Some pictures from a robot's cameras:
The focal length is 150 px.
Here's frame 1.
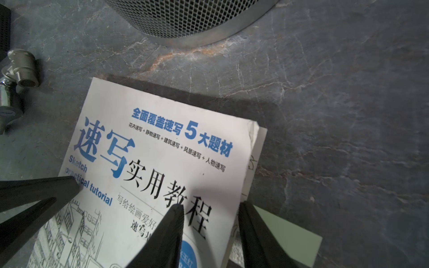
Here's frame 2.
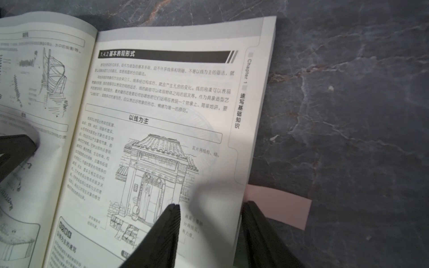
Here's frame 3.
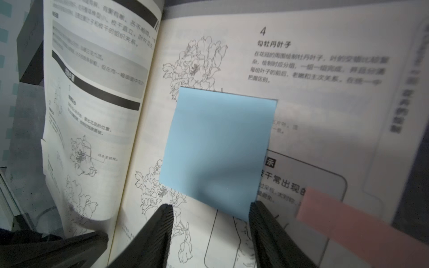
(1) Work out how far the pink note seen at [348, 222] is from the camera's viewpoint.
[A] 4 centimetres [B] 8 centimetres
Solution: [B] 8 centimetres
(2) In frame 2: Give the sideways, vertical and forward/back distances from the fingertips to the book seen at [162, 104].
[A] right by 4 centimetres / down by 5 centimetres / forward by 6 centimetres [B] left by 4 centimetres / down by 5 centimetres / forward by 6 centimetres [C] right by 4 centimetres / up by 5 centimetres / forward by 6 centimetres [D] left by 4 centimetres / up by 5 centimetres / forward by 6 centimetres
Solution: [D] left by 4 centimetres / up by 5 centimetres / forward by 6 centimetres
